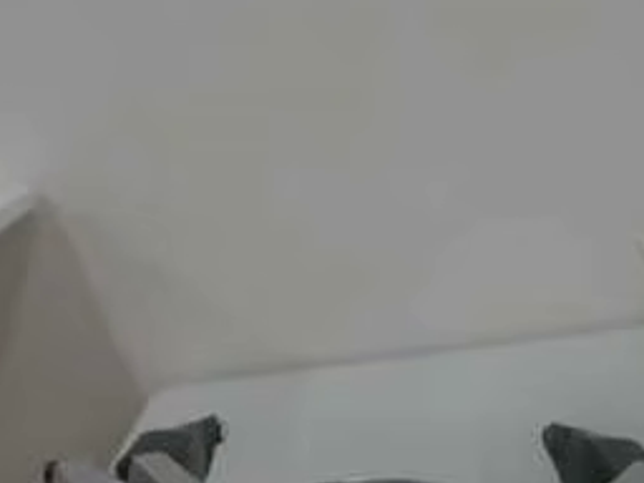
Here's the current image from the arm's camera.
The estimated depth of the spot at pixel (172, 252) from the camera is 30 inches.
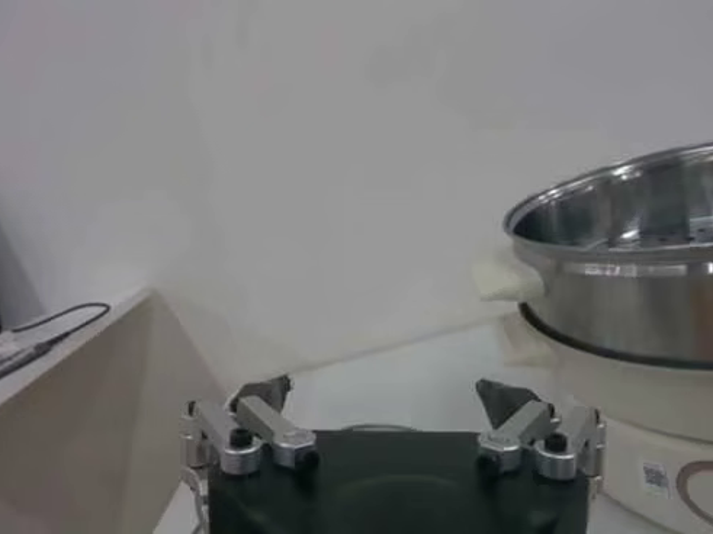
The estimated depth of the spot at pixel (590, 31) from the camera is 25 inches.
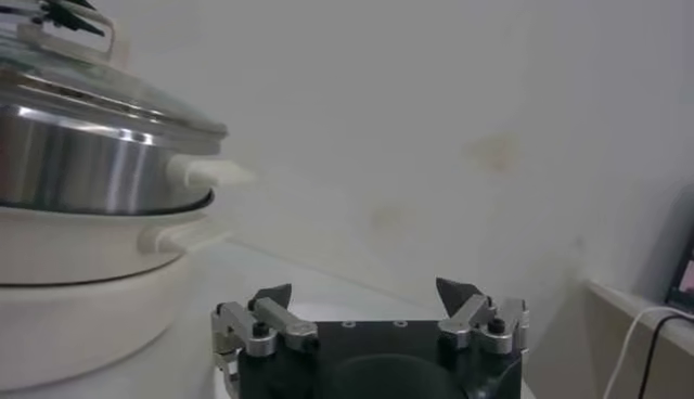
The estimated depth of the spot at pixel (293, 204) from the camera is 27 inches.
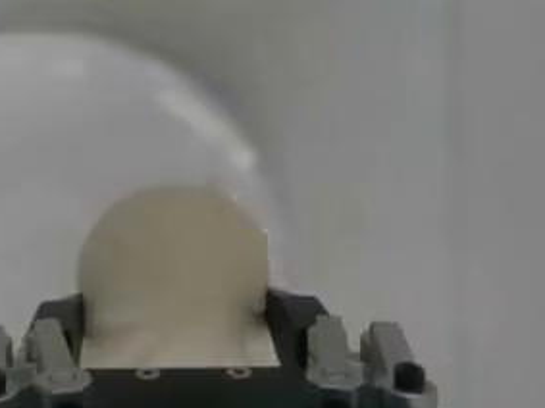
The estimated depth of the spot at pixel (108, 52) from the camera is 16 inches.
